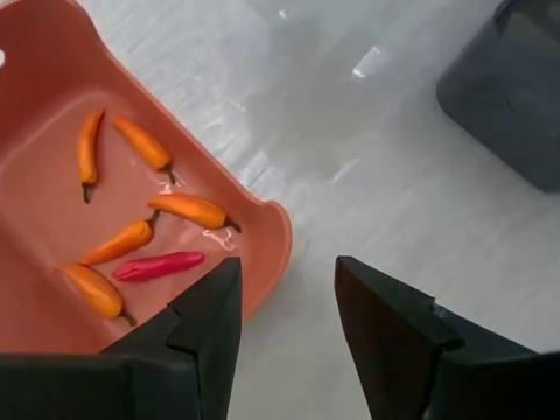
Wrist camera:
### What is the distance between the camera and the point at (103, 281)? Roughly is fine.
9 inches

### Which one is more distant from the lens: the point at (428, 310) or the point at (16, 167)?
the point at (16, 167)

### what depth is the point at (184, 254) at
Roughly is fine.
10 inches

